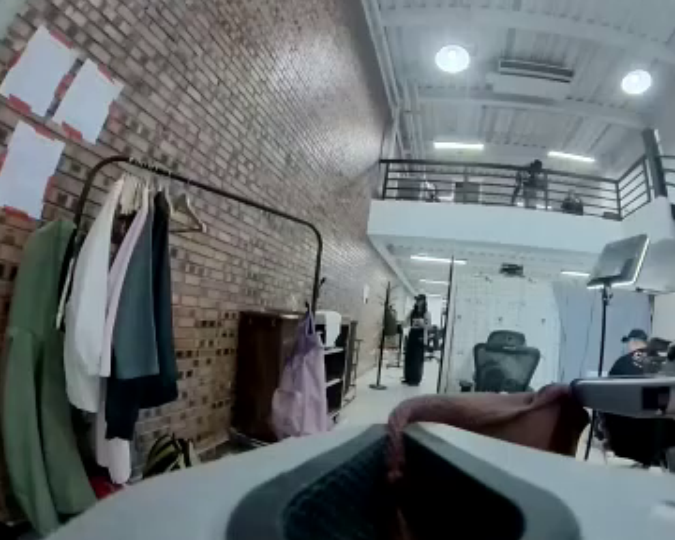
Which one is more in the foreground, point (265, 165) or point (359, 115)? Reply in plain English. Point (265, 165) is nearer the lens.
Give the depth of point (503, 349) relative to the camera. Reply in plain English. I'd say 6.1 feet.
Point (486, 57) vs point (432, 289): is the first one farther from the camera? no
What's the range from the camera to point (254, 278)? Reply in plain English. 7.1 feet, roughly.
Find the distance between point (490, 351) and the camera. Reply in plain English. Roughly 6.3 feet.
